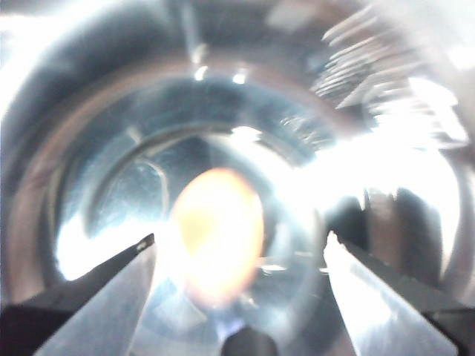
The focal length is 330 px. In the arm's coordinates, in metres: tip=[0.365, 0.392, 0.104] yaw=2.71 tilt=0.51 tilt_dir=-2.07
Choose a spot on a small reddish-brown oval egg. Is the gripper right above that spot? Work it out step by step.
Small reddish-brown oval egg: at (217, 233)
Spot straight below the gripper: (238, 234)
Gap right in the picture: about -0.012 m
Gap up in the picture: about 0.000 m
Picture right, in the arm's axes = (cos(yaw), sin(yaw)) = (cos(2.71), sin(2.71)) = (-0.908, 0.418)
Picture up, in the arm's axes = (-sin(yaw), cos(yaw)) = (-0.418, -0.908)
Move = gap right * picture right + gap up * picture up = -0.012 * (-0.908, 0.418) + 0.000 * (-0.418, -0.908) = (0.011, -0.005) m
New position = tip + move = (0.365, 0.392) + (0.011, -0.005) = (0.376, 0.387) m
Length of the move = sqrt(0.011^2 + (-0.005)^2) = 0.012 m
Lined up (within 0.02 m)? 0.012 < 0.02, so yes
